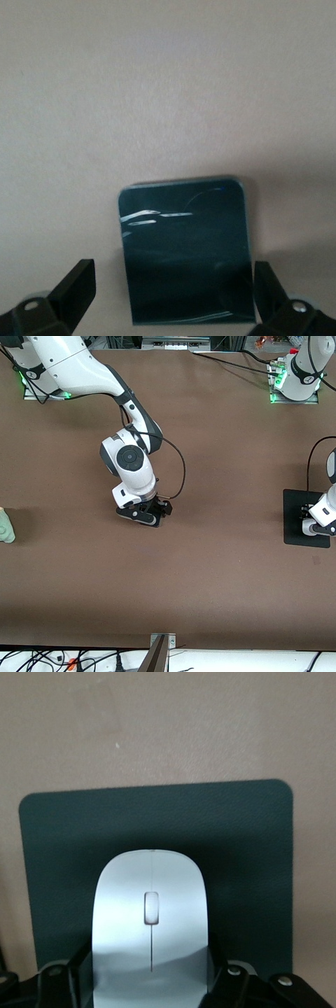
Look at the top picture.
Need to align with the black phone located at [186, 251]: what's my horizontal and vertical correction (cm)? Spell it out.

Right: one centimetre, then up: one centimetre

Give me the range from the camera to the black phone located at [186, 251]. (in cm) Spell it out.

Sixteen centimetres

